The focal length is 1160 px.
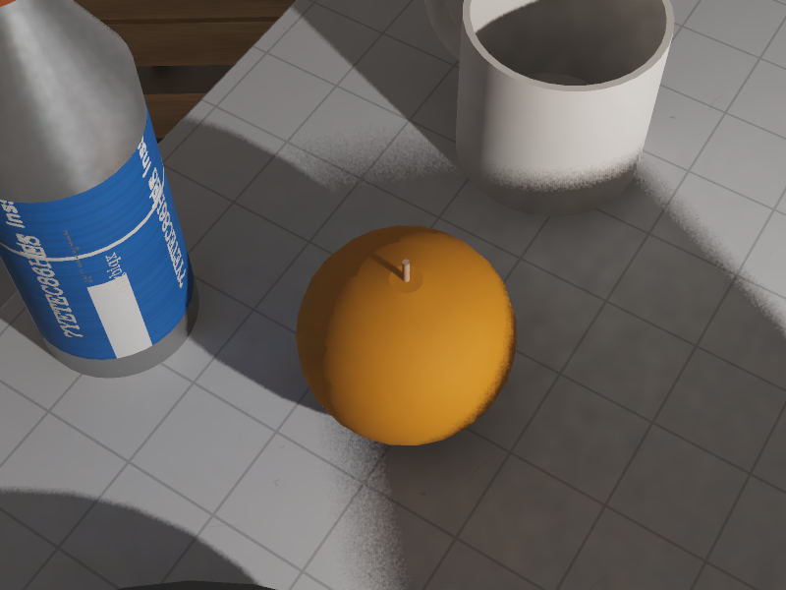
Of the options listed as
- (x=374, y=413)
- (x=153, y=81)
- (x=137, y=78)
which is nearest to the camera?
(x=137, y=78)

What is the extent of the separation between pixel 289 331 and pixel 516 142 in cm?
12.0

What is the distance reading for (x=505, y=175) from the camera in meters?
0.490

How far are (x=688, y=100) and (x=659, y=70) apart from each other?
89 mm

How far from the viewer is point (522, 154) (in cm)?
47.4

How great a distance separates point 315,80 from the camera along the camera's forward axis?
1.799 ft

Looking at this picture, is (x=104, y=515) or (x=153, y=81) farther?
(x=153, y=81)

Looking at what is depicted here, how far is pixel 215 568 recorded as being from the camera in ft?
1.377

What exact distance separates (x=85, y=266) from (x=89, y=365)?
69 millimetres

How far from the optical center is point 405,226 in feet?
1.392

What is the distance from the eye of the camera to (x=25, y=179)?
0.356 metres

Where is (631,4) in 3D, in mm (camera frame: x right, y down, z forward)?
(100, -122, 488)

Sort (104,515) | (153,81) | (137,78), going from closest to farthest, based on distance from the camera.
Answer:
(137,78)
(104,515)
(153,81)

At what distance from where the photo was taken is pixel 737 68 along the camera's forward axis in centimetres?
54.9

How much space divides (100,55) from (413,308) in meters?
0.129

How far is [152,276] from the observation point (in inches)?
16.69

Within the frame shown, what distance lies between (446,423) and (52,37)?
0.181 meters

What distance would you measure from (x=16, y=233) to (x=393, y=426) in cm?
14.2

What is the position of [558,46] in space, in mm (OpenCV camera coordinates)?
(75, -113, 529)

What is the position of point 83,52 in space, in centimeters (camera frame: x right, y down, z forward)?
(-9.3, -7.3, 34.8)

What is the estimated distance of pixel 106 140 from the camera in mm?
360

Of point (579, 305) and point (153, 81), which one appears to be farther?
point (153, 81)
